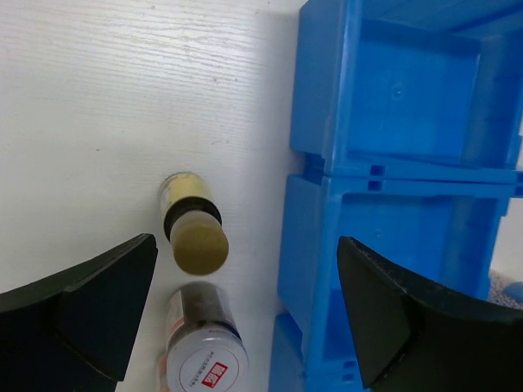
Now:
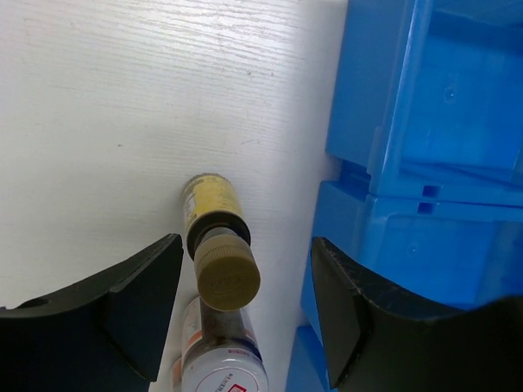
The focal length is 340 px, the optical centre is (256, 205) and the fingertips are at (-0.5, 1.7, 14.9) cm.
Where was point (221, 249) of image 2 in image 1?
[194, 222]
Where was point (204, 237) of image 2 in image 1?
[178, 218]
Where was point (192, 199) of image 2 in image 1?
[167, 192]
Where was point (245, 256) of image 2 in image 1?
[215, 227]
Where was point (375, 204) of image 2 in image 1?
[330, 184]
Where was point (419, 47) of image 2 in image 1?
[355, 45]
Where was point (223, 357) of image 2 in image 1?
[204, 336]
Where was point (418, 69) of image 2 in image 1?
[355, 64]
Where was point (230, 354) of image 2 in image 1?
[211, 334]
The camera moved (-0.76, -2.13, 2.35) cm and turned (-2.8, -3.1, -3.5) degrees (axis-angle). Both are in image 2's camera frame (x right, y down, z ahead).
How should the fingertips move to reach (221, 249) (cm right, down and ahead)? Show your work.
Match in image 1: (194, 222)
Lens distortion: small
Corrected for the turn = (194, 222) rotated by (2.8, 3.1, 3.5) degrees = (212, 202)
Shift in y = 202 - 249 = -47 px
Pixels from centre = 202 - 205 = -3 px
Depth = (focal length * move down - pixels from centre * move ahead) / shift = (340 * (-2.13) - (-3) * 2.35) / (-47) = (-724.2 - (-7.05)) / (-47) = -717.15 / (-47) = 15.3 cm
Right of the camera = (x - centre x) * depth / focal length = (221 - 256) * 15.3 / 340 = -1.6 cm
Down from the camera = (y - centre y) * depth / focal length = (249 - 205) * 15.3 / 340 = 2.0 cm
From the fingertips = (right, down, depth) - fingertips = (-1.6, 2.0, 15.3) - (-0.5, 1.7, 14.9) = (-1.1, 0.3, 0.4) cm
Would the fingertips close on that exact spot? yes
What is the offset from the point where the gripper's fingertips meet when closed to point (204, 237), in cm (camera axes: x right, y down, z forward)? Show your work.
Match in image 1: (178, 218)
Lens distortion: small
Corrected for the turn = (178, 218) rotated by (2.8, 3.1, 3.5) degrees = (197, 197)
Shift in y = 197 - 237 = -40 px
Pixels from centre = 197 - 205 = -8 px
Depth = (focal length * move down - pixels from centre * move ahead) / shift = (340 * (-2.13) - (-8) * 2.35) / (-40) = (-724.2 - (-18.8)) / (-40) = -705.4 / (-40) = 17.6 cm
Right of the camera = (x - centre x) * depth / focal length = (204 - 256) * 17.6 / 340 = -2.7 cm
Down from the camera = (y - centre y) * depth / focal length = (237 - 205) * 17.6 / 340 = 1.7 cm
From the fingertips = (right, down, depth) - fingertips = (-2.7, 1.7, 17.6) - (-0.5, 1.7, 14.9) = (-2.2, 0.0, 2.7) cm
Would the fingertips close on that exact spot? no
